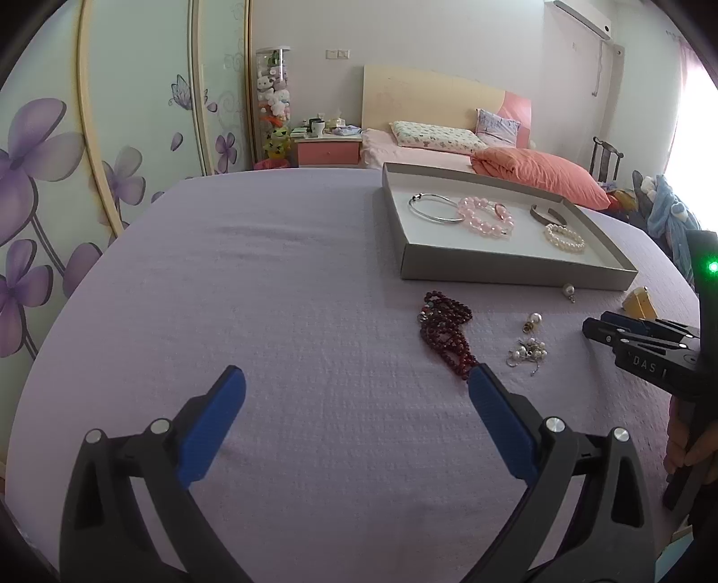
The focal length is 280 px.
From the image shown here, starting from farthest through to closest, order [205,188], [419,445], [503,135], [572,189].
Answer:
[503,135] → [572,189] → [205,188] → [419,445]

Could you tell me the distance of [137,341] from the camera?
0.535 ft

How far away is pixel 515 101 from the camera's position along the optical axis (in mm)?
1644

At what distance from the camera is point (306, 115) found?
5.993ft

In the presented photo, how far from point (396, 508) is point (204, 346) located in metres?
0.157

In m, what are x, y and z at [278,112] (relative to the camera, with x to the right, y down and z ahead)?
(-0.581, -1.313, 1.644)

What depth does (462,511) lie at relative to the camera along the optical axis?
10.1cm

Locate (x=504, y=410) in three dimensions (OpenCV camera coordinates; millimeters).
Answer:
(48, 39, 76)

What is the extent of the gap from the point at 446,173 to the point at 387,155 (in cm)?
123.8

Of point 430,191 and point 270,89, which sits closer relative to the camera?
point 430,191

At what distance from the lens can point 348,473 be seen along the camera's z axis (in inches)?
4.68

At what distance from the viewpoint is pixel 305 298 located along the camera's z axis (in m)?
0.206

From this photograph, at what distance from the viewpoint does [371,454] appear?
0.417 ft

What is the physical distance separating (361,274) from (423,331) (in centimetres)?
7.4

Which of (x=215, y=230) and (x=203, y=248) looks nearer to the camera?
(x=203, y=248)

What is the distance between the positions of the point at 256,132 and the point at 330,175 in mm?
1963

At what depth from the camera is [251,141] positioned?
186.0cm
